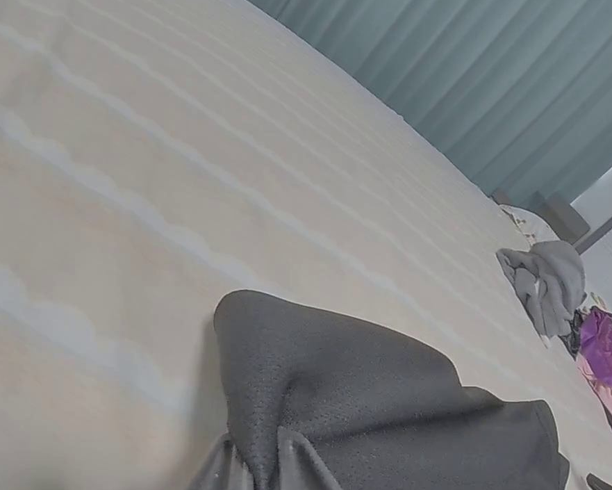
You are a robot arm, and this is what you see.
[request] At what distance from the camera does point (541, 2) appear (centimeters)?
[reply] 121.2 centimeters
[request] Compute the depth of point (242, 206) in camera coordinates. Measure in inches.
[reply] 8.9 inches
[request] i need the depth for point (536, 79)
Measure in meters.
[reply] 1.414 meters
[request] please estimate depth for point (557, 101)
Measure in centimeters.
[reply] 145.0 centimeters
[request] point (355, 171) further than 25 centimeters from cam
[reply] yes
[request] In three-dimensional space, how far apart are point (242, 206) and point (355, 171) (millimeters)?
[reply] 232 millimeters
